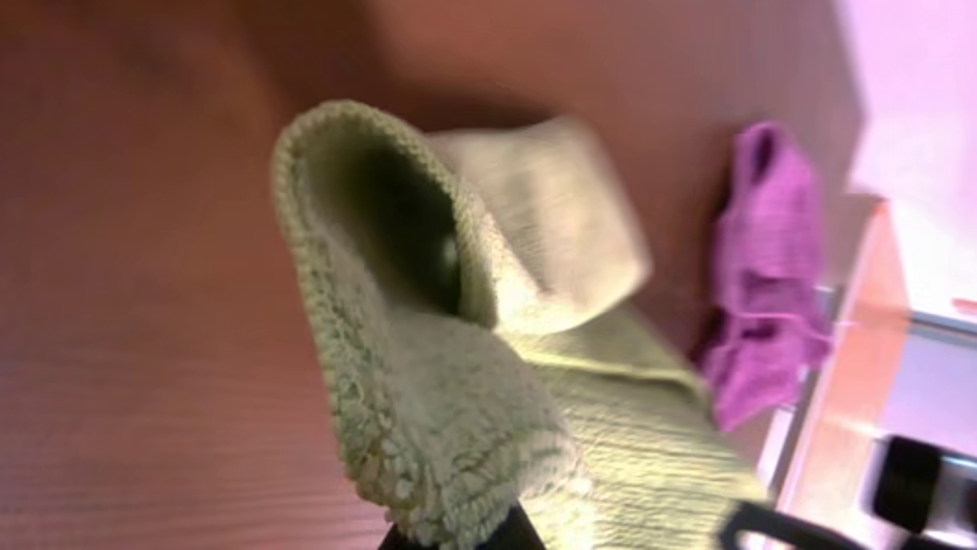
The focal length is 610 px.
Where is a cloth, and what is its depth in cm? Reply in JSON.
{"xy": [773, 337], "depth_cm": 56.0}
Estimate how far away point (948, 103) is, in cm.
75.0
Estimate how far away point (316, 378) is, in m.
0.234
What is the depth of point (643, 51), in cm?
35.3
